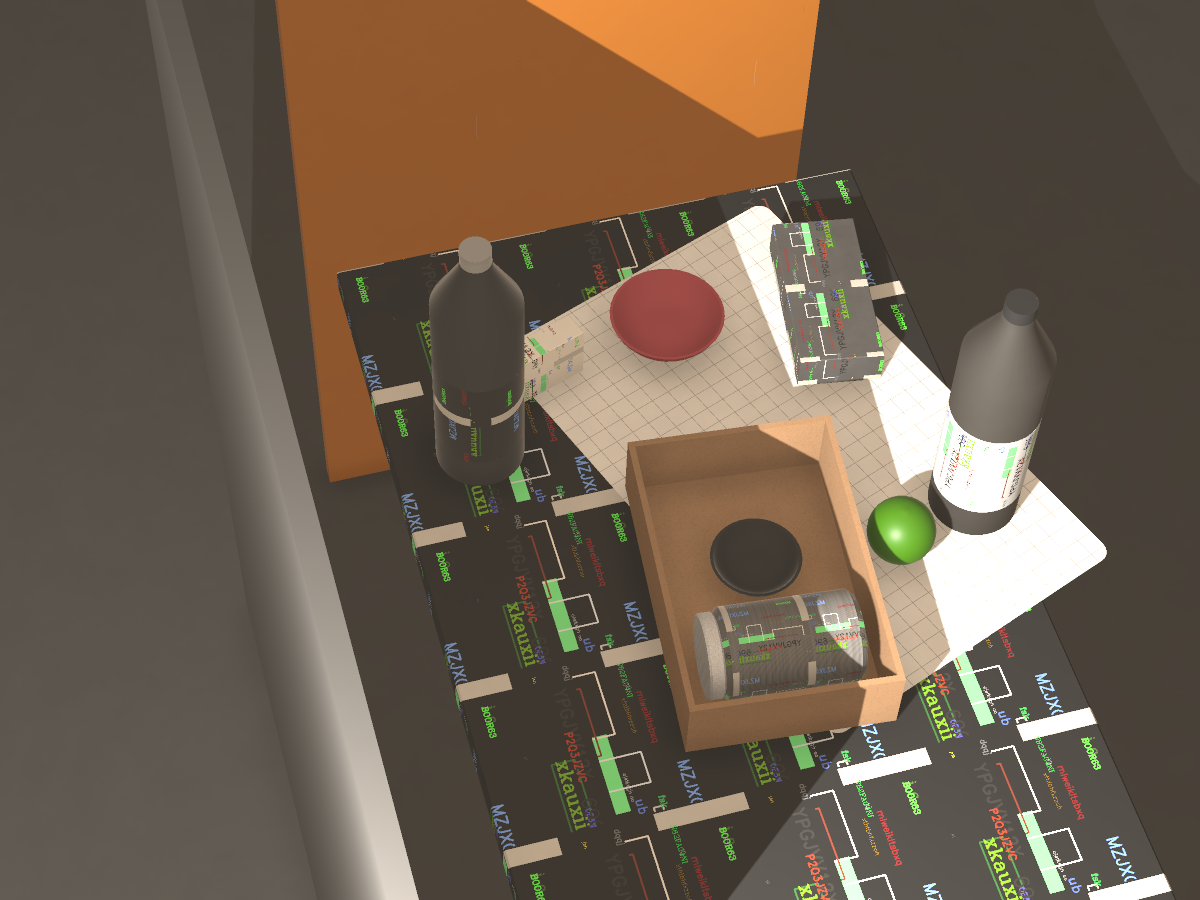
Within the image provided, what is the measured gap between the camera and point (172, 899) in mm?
2932

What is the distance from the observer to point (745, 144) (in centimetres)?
295.5

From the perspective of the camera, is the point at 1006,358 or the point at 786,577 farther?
the point at 786,577

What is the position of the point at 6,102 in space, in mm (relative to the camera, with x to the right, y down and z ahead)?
(-839, -491, 3627)

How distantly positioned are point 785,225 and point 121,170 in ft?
4.07

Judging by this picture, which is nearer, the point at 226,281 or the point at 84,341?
the point at 226,281

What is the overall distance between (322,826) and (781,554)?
1.667 feet

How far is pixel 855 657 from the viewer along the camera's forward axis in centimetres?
234.2

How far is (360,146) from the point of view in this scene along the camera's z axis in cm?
277.6

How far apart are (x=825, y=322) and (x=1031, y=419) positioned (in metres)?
0.31

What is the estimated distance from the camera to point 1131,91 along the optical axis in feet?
12.12

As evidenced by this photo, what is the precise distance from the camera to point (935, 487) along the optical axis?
2495 mm

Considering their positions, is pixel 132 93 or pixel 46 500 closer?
pixel 46 500

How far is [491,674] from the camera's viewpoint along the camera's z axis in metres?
2.40

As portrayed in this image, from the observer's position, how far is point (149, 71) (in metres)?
3.67

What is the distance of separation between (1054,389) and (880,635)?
3.578ft

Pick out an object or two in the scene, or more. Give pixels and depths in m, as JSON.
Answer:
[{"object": "box", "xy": [552, 355], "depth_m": 2.554}, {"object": "jar", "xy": [780, 645], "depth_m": 2.331}]

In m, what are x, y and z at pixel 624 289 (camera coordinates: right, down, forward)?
(0.025, -0.165, 2.636)
